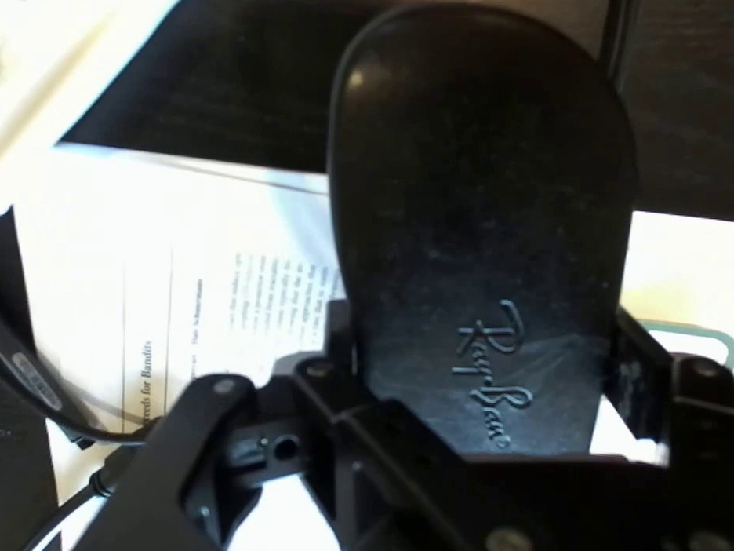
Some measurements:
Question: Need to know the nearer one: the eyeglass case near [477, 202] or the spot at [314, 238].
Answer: The eyeglass case near [477, 202], it seems.

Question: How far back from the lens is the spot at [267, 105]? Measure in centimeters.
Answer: Somewhere near 17.8 cm.

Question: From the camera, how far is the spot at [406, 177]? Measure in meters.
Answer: That's 0.135 m.

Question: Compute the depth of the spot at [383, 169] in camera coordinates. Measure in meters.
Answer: The depth is 0.135 m.

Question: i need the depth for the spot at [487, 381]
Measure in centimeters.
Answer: The spot at [487, 381] sits about 15.2 cm away.

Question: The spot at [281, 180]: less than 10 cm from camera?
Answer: No.

